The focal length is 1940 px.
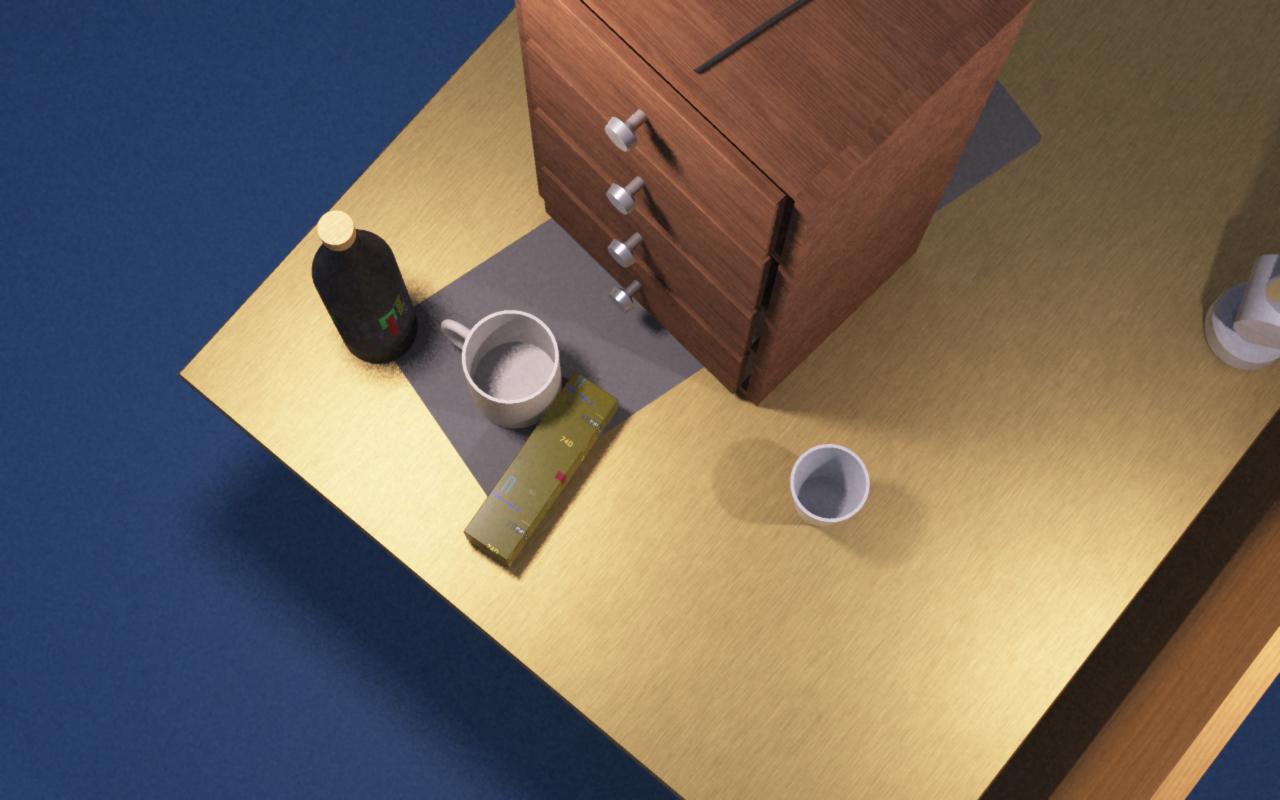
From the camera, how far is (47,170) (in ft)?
8.522

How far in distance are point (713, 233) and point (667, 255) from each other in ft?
0.538

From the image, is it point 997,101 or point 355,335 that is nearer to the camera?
point 355,335

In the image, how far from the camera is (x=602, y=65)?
4.676 feet

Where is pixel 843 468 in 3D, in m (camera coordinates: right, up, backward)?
(0.193, -0.065, -1.841)

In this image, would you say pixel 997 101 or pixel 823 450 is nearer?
pixel 823 450

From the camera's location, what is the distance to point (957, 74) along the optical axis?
137.2cm

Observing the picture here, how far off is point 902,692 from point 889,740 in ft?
0.154

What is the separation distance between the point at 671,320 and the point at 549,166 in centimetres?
19.4

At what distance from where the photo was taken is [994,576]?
1862 millimetres

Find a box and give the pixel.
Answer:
(541,469)

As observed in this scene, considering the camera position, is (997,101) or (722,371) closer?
(722,371)

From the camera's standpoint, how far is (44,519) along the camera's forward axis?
2485 mm

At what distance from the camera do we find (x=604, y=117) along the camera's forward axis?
1.522m

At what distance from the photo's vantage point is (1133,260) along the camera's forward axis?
1.939 metres

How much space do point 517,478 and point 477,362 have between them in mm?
131

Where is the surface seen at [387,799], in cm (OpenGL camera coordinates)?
(-31.2, -49.4, -240.5)

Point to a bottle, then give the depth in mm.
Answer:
(363, 290), 1709 mm

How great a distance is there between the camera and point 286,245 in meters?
2.575
